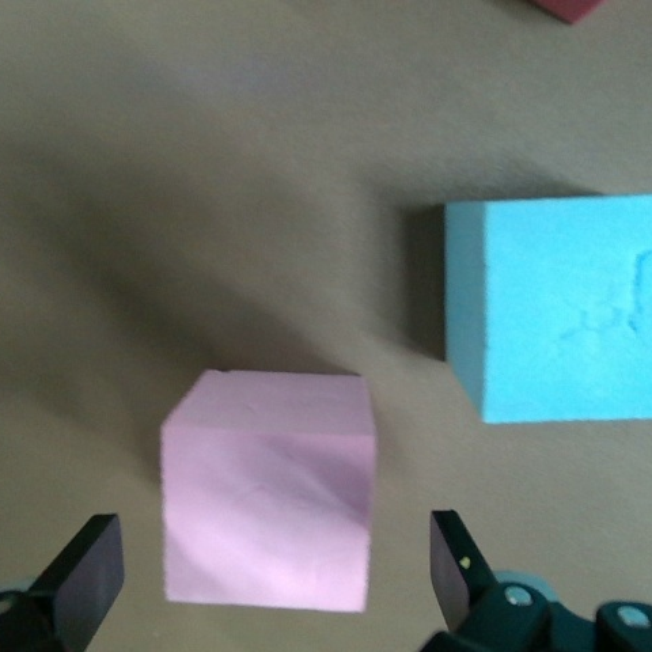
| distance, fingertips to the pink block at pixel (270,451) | 3 cm |
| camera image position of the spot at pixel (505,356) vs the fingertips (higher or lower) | higher |
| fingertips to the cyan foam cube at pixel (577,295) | 11 cm |
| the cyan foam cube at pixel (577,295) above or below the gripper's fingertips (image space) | above |
